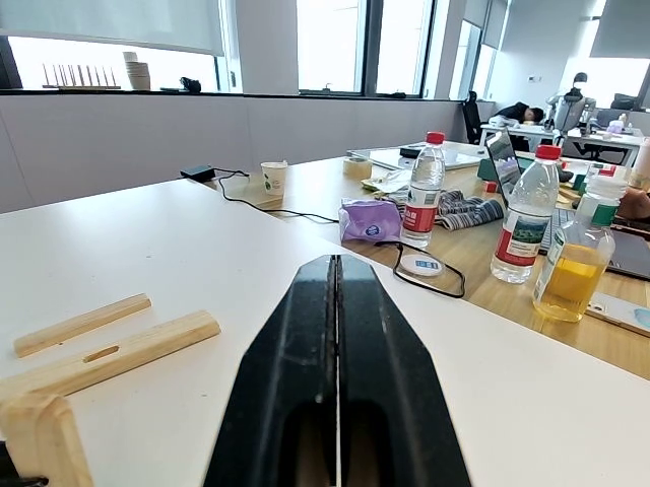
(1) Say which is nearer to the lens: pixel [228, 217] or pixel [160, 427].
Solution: pixel [160, 427]
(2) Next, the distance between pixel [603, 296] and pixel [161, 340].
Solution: 60.5 cm
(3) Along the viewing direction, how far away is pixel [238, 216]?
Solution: 67.8 cm
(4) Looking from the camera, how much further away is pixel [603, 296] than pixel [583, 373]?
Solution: 13.8 cm
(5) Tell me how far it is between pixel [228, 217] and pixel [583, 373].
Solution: 63.6 cm
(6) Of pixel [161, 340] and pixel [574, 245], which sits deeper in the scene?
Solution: pixel [574, 245]
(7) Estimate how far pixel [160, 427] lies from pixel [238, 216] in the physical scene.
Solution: 47.5 cm
